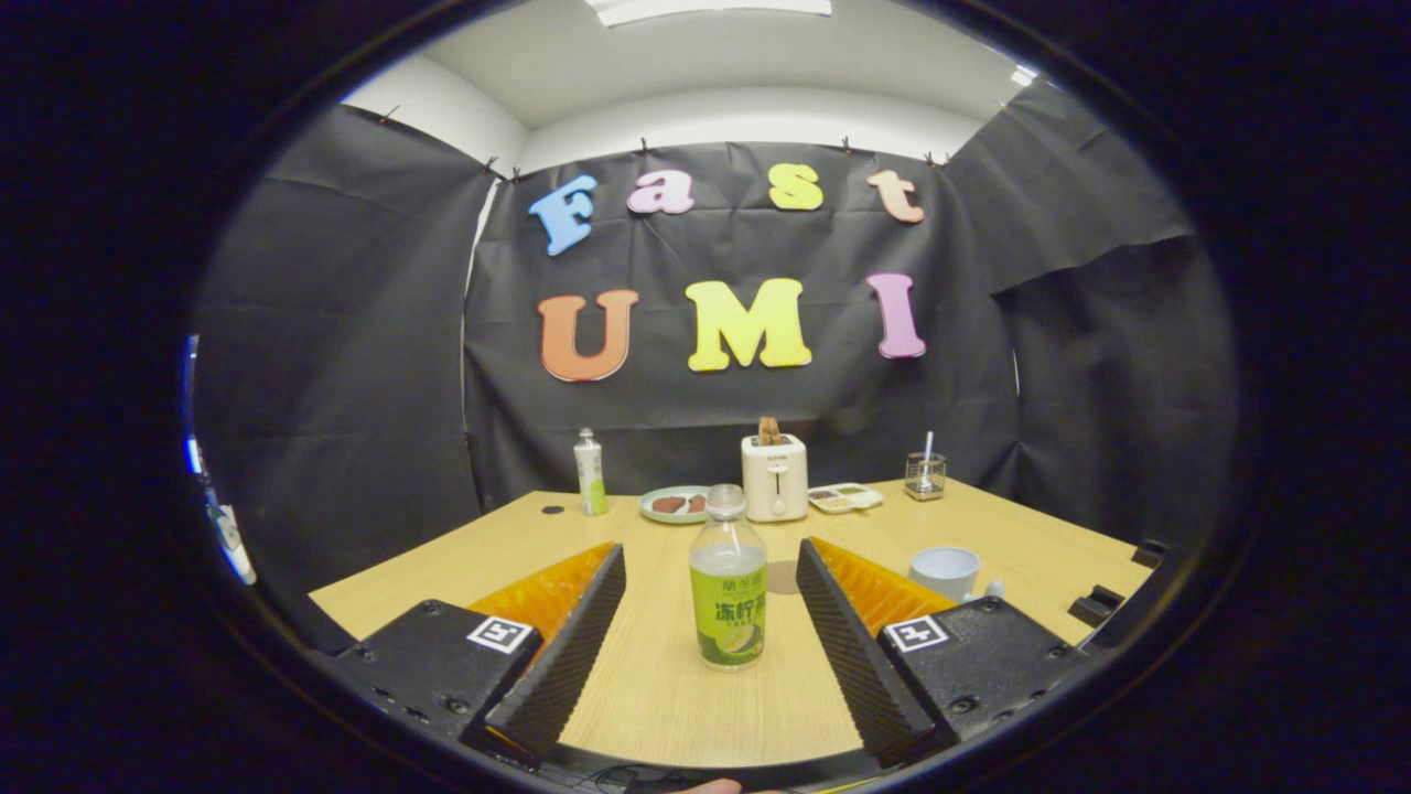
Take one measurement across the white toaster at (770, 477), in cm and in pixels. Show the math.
Physical span ≈ 11.7 cm
Endpoints: (744, 479), (806, 476)
Apparent span = √((806 - 744)² + (479 - 476)²) = 62 px
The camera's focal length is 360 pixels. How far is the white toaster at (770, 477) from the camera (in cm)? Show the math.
Distance = focal length · physical span / apparent span = 360 · 11.7 / 62 = 67.9 cm
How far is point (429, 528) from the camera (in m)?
0.648
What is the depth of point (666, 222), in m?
0.950
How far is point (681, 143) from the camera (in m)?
0.963
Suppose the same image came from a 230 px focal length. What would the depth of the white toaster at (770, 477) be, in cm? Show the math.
Distance = focal length · physical span / apparent span = 230 · 11.7 / 62 = 43.4 cm
